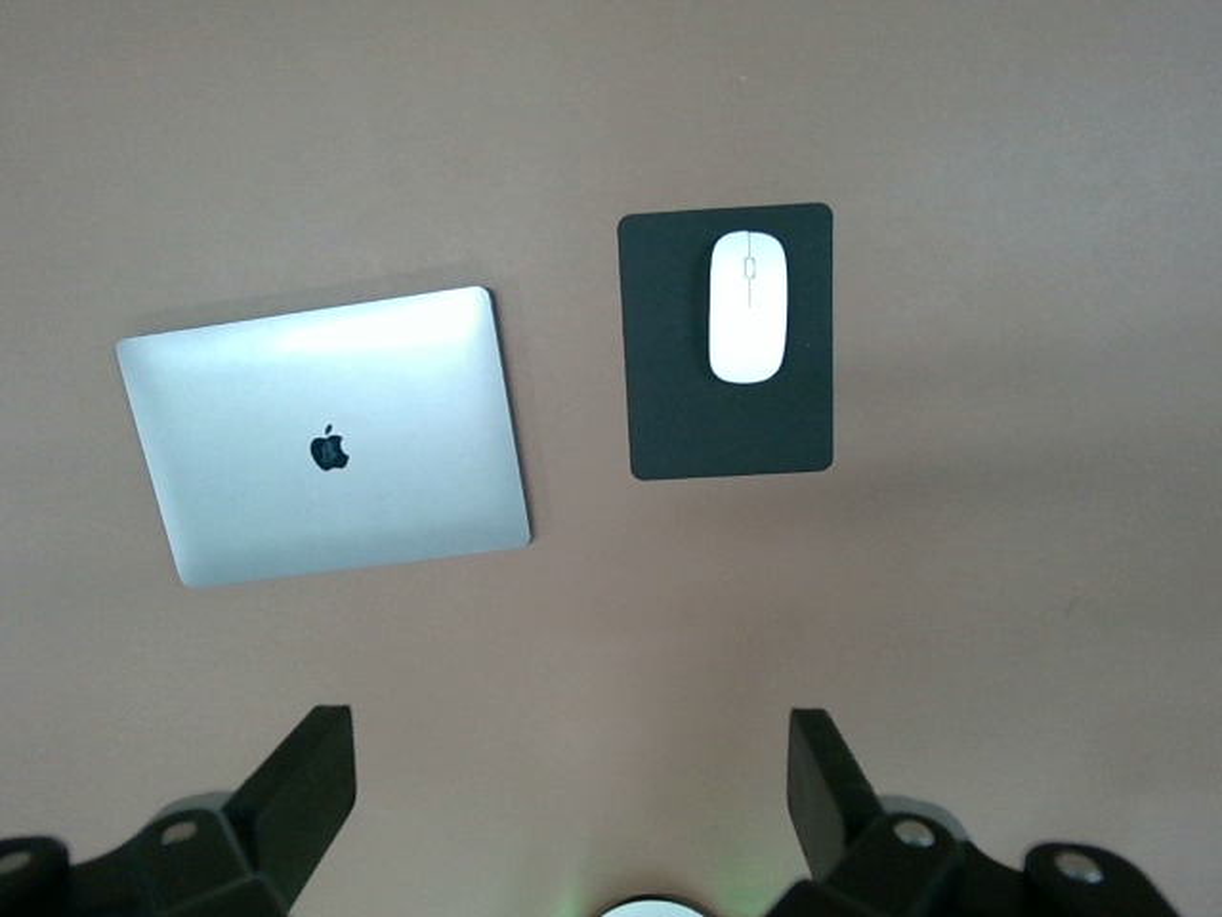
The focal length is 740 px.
[INFO] the mouse seen at (749, 272) measured length: 0.112 metres
[INFO] the mouse seen at (749, 272) physical width: 0.059 metres
[INFO] the mouse seen at (749, 272) depth estimate: 0.550 metres
